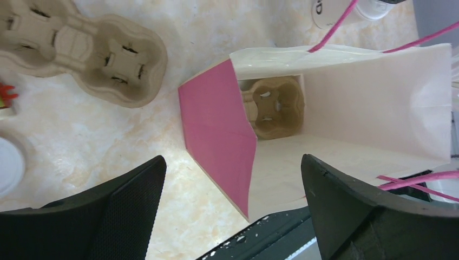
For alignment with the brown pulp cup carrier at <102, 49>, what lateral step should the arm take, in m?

left 0.172

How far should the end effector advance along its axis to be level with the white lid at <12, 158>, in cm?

9.0

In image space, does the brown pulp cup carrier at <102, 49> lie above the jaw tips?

yes

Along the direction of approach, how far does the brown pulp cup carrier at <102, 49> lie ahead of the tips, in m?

0.196

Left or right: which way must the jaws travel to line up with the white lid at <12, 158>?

left

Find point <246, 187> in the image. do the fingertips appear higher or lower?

higher

